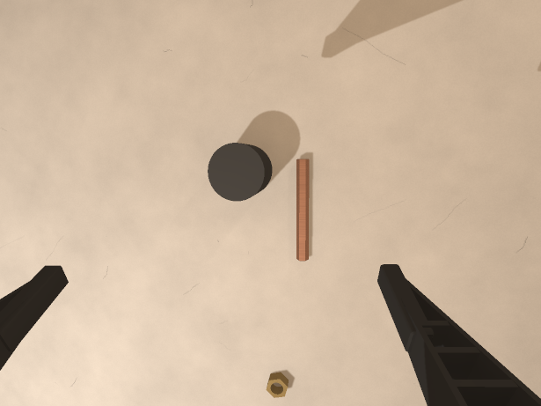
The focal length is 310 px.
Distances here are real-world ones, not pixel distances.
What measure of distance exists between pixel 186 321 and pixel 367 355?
0.501 feet

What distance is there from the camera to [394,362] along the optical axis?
243 mm

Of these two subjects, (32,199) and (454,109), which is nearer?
(454,109)

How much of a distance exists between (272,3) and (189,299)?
0.240 metres

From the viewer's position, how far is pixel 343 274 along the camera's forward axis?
239 millimetres

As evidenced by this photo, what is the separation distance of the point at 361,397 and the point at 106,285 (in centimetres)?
23.7

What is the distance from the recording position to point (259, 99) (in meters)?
0.229

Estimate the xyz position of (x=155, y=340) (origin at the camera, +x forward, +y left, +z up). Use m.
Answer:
(0.274, 0.103, -0.122)

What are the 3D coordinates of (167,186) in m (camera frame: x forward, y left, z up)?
(0.250, 0.084, 0.014)

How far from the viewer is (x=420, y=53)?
20.8 cm

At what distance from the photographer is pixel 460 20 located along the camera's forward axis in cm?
20.1

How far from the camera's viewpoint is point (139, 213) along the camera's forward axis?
0.845 ft

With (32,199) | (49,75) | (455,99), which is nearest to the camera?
(455,99)

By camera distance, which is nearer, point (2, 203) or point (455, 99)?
point (455, 99)

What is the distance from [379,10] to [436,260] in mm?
180

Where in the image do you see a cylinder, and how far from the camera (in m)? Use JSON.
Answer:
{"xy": [239, 171], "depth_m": 0.203}

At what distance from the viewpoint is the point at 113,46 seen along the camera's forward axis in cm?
24.0

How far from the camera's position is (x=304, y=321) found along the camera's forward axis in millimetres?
250

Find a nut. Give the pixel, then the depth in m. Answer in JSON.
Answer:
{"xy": [275, 389], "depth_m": 0.258}
